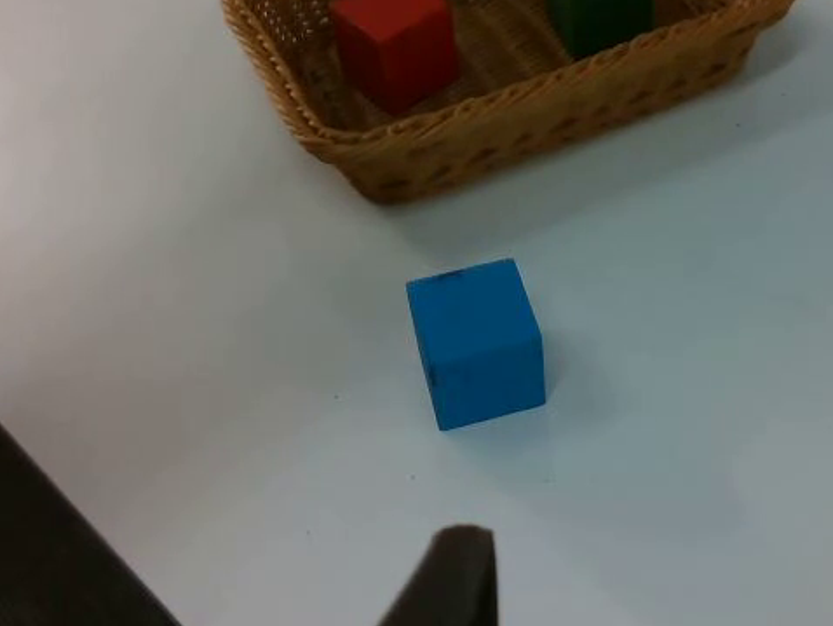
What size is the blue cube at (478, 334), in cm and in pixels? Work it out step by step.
Actual size ~ 6.7 cm
Edge pixels: (462, 270), (498, 416)
Apparent size = sqrt((498 - 462)**2 + (416 - 270)**2) = 150 px
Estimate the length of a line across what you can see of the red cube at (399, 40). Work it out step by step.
Actual size ~ 7.2 cm
Edge pixels: (343, 69), (451, 15)
Apparent size = sqrt((451 - 343)**2 + (69 - 15)**2) = 121 px
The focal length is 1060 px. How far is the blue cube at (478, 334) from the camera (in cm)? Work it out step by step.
Distance = focal length * actual size / apparent size = 1060 * 6.7 / 150 = 47.3 cm
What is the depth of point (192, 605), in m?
0.42
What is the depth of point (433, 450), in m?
0.47
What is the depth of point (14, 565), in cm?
44.0
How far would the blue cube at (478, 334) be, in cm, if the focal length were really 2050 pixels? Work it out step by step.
Distance = focal length * actual size / apparent size = 2050 * 6.7 / 150 = 91.6 cm
